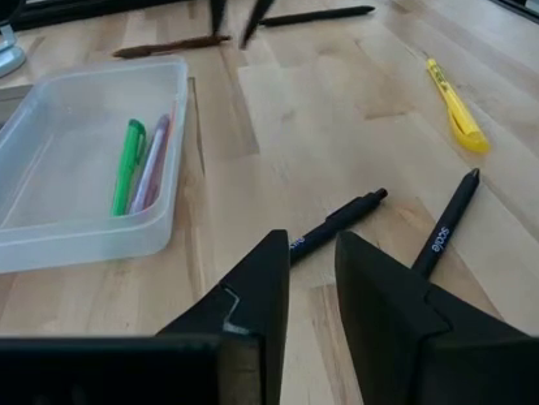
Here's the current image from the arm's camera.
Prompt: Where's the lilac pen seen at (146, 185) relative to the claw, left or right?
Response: left

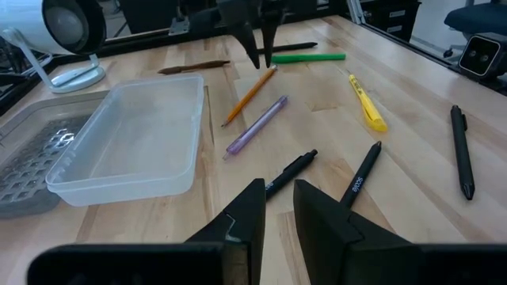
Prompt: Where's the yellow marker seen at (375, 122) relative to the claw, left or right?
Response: right

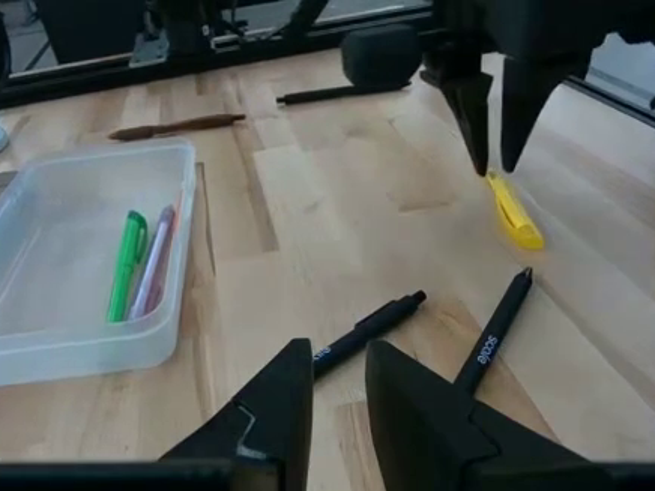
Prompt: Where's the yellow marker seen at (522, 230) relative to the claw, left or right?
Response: right

